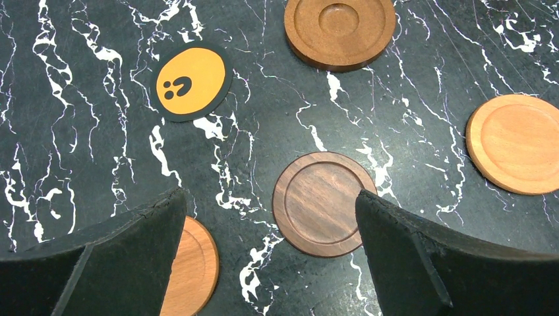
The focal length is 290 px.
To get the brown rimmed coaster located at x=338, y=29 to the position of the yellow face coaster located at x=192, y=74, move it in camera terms 14.6 cm to the left, 4.4 cm down and 0.2 cm forward.
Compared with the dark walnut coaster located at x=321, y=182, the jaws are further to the left in the image.
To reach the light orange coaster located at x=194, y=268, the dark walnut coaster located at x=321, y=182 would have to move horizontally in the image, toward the left.
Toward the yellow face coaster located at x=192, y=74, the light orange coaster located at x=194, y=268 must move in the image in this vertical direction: up.
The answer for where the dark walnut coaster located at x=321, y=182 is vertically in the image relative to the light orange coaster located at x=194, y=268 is up.
